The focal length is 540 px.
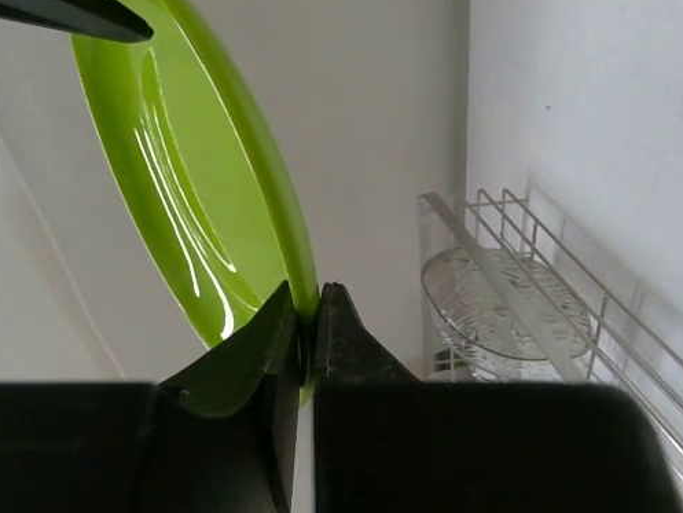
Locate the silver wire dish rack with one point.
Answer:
(617, 337)

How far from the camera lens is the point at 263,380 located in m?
0.080

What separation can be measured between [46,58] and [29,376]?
466 mm

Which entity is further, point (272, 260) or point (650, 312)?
point (650, 312)

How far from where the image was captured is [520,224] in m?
0.585

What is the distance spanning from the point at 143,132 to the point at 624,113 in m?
0.337

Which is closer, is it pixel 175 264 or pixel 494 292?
pixel 175 264

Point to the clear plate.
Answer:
(502, 303)

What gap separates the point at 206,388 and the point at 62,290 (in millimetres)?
708

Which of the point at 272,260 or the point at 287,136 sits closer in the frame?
the point at 272,260

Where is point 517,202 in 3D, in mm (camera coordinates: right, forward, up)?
(185, 569, 57)

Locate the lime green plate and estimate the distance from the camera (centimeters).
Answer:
(194, 158), 20.0 centimeters

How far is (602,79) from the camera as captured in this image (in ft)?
1.311

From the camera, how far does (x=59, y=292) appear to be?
0.695 m

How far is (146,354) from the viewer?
0.791 meters

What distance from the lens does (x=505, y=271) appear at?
0.482 m

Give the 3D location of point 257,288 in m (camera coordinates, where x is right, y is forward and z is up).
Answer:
(-0.029, 0.189, -0.011)

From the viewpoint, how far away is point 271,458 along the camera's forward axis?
0.081m

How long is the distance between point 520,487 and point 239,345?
0.071 m

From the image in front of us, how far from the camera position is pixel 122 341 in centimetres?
76.7
